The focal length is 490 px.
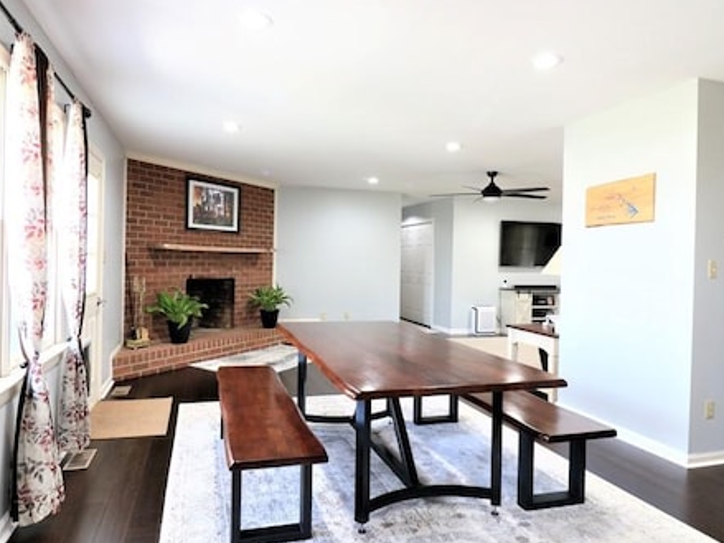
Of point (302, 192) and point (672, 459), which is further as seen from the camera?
point (302, 192)

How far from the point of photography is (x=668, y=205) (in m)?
3.14

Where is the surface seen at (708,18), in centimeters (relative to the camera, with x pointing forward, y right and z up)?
(222, 148, 109)

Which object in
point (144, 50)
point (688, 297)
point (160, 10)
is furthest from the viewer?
point (688, 297)

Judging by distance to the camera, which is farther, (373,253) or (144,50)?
(373,253)

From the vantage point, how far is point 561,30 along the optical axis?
2.30 metres

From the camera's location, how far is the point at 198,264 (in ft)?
19.7

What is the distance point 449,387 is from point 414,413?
5.12 ft

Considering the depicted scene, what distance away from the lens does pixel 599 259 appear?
361cm

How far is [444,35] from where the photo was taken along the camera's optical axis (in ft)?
7.70

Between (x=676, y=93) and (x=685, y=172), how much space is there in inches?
19.1

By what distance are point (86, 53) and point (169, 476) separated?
232 cm

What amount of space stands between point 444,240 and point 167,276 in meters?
4.62

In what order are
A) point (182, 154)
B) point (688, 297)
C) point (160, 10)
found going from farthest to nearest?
point (182, 154)
point (688, 297)
point (160, 10)

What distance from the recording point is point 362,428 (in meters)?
2.20

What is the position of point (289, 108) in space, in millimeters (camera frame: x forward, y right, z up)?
(3462, -529, 1172)

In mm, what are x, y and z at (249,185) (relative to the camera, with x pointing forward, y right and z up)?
(6719, -1585, 1201)

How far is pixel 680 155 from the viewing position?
3064 mm

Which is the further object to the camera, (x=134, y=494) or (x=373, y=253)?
(x=373, y=253)

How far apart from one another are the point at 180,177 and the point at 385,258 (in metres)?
3.50

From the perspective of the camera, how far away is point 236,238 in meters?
6.49

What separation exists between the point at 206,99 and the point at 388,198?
15.9 feet

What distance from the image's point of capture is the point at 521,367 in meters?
2.47
